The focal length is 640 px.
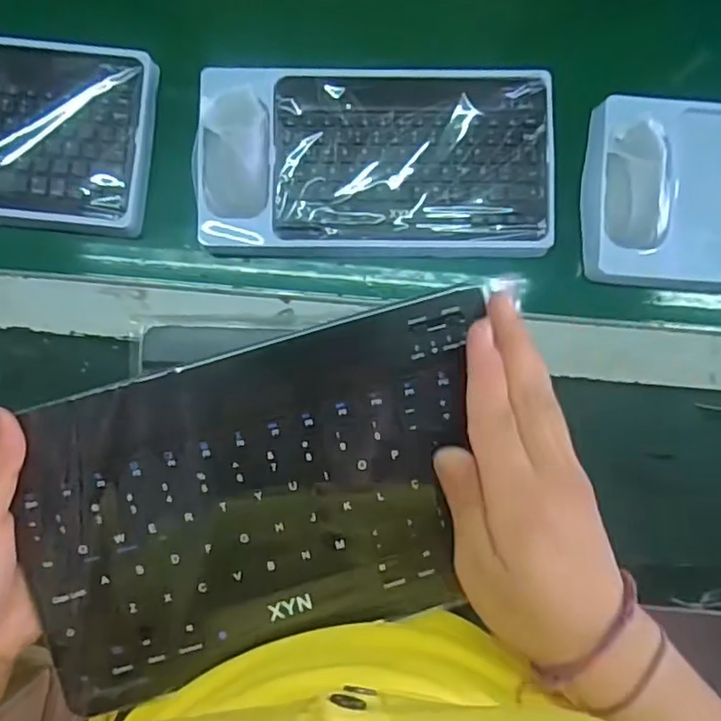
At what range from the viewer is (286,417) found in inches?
11.72

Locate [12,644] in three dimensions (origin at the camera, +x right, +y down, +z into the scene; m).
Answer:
(-0.160, 0.131, 0.289)

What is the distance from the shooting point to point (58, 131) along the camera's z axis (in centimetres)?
58.1

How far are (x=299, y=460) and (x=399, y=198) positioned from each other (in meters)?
0.34

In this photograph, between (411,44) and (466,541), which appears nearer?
(466,541)

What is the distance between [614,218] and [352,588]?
17.11 inches

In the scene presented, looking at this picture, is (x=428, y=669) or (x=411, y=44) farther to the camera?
(x=411, y=44)

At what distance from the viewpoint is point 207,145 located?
57.2 cm

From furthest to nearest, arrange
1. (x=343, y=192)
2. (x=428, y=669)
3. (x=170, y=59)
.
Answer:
(x=170, y=59) > (x=343, y=192) > (x=428, y=669)

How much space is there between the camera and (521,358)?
28.0 cm

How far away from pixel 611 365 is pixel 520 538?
38.2 centimetres

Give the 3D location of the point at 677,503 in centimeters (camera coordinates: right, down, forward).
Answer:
(29.3, 13.2, 59.3)

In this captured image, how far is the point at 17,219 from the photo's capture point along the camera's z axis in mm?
593

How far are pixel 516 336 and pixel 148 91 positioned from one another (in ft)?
1.55

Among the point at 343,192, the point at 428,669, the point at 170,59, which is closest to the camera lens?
the point at 428,669

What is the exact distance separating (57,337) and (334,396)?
387 mm

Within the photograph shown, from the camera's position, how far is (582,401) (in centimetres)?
59.8

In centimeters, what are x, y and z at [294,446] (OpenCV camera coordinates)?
(-3.1, 4.0, 29.8)

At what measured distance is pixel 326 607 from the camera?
306 millimetres

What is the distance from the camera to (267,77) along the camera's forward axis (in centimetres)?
57.7

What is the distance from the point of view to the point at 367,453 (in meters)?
0.30

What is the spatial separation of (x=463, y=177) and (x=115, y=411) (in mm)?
405

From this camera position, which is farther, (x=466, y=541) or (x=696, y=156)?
(x=696, y=156)
